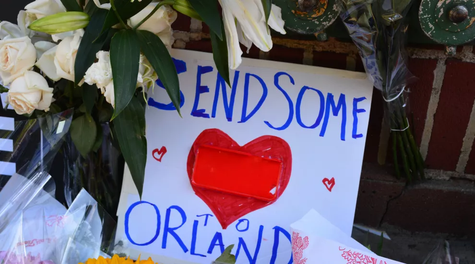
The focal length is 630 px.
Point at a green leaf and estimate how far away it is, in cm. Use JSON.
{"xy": [133, 139], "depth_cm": 96.3}
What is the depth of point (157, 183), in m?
1.052
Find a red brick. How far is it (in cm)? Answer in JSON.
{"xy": [420, 94], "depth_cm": 108.5}
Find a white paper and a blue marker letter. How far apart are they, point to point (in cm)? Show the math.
White paper: pixel (324, 230), depth: about 93.5 cm
Blue marker letter: pixel (288, 100), depth: about 102.2 cm
Offset across the image: about 20.2 cm
Depth offset = 102.2 - 93.5 = 8.7 cm
Total distance = sqrt(offset across the image^2 + depth offset^2) = sqrt(20.2^2 + 8.7^2) = 22.0 cm
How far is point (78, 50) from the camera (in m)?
0.899
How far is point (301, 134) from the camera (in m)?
1.017
